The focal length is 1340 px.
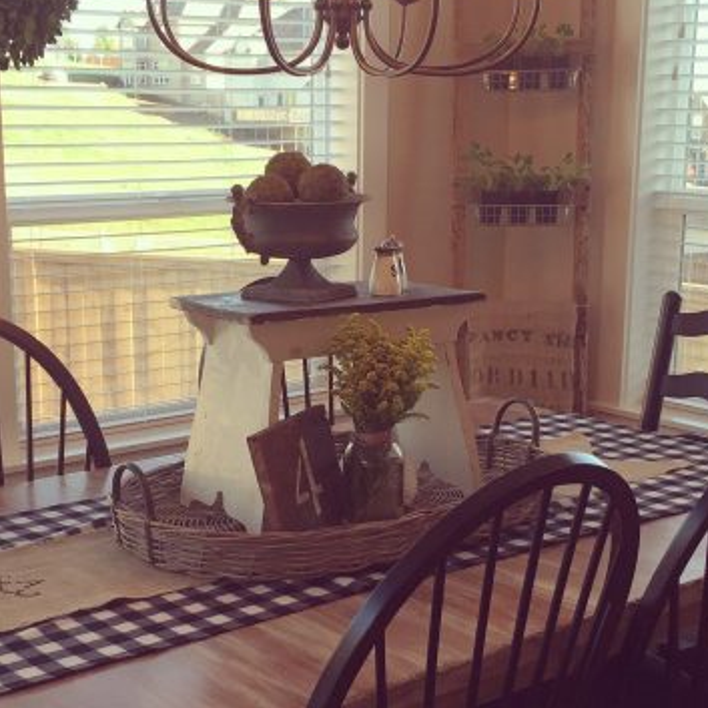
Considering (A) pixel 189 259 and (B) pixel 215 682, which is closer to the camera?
(B) pixel 215 682

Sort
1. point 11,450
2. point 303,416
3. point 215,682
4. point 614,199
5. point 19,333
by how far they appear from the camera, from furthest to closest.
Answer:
point 614,199 → point 11,450 → point 19,333 → point 303,416 → point 215,682

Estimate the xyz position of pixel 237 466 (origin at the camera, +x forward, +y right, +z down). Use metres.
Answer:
(1.99, -0.17, 0.17)

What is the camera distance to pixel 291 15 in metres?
3.56

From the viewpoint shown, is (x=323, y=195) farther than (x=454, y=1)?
No

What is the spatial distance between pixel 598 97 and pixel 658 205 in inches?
13.0

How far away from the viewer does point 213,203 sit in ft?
11.3

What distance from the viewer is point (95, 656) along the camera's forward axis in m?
1.57

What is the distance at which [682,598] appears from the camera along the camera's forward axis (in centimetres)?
189

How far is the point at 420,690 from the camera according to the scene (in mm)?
1548

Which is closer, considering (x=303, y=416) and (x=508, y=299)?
(x=303, y=416)

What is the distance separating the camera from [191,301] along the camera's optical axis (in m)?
2.05

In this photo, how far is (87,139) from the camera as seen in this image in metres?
3.19

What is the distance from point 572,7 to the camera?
11.8 feet

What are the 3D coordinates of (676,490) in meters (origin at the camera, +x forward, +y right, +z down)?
(2.27, 0.54, 0.23)

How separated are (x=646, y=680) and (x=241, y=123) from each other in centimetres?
190

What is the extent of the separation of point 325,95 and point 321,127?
86 mm

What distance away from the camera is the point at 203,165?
3417 mm

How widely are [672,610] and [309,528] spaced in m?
0.51

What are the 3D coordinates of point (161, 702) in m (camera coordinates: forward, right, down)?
(1.47, -0.21, 0.39)

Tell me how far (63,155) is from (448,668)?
1.96 metres

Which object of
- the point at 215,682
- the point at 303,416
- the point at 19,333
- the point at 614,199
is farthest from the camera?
the point at 614,199

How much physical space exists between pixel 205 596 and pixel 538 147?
2271 mm
